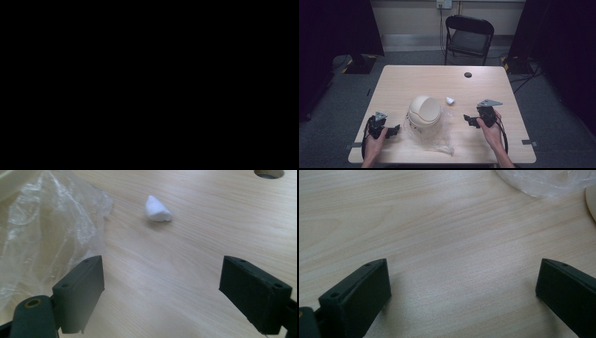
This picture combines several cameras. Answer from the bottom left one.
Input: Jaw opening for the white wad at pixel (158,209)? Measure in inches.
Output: It measures about 1.2 inches.
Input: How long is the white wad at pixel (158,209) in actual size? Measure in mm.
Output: Best guess, 42 millimeters.
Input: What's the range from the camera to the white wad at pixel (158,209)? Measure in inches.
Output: Roughly 8.8 inches.
